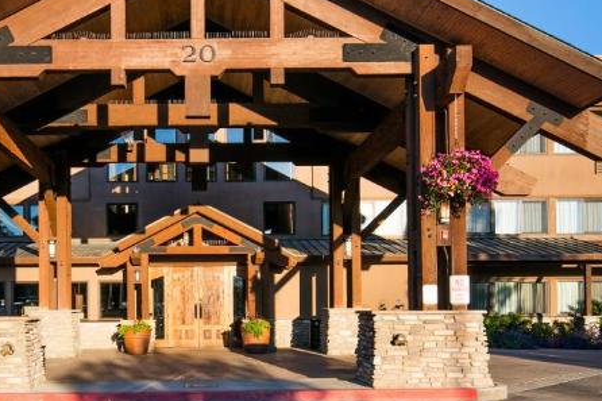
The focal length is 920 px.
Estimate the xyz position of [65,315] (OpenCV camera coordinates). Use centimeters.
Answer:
(-552, 269, 2121)

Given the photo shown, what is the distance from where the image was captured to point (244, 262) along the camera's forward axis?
2452 centimetres

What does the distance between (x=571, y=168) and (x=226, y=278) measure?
41.3 feet

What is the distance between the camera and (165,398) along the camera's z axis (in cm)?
1408

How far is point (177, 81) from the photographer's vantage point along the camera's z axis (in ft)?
68.2

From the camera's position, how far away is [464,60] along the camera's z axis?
47.8 ft

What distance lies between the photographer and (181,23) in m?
19.9

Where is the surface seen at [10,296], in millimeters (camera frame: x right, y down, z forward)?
(-8721, 2881, 26970)

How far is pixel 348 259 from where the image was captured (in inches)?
897

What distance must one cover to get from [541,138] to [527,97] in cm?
1531

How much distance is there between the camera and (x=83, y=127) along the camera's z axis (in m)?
17.4

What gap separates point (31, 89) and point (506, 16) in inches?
347

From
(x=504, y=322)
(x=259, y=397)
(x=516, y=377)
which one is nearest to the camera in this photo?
(x=259, y=397)

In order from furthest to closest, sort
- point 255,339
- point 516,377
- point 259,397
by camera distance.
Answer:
point 255,339, point 516,377, point 259,397

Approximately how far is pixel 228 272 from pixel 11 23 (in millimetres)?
11663

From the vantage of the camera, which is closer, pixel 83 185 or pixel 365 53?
pixel 365 53

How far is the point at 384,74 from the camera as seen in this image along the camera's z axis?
1532 centimetres

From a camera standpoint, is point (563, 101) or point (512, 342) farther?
point (512, 342)

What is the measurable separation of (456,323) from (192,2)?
6536 millimetres

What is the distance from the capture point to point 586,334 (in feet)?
86.8

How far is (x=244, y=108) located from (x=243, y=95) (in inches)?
172

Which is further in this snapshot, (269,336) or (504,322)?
(504,322)

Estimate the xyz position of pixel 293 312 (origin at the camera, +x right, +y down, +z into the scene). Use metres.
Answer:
(-0.26, 3.27, 27.27)
